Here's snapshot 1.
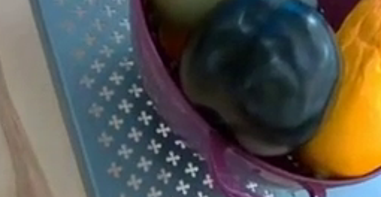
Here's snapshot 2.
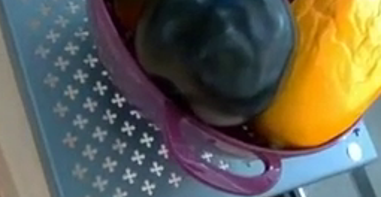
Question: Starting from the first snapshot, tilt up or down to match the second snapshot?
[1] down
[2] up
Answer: [1]

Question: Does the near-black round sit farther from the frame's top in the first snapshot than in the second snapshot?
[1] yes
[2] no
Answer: [1]

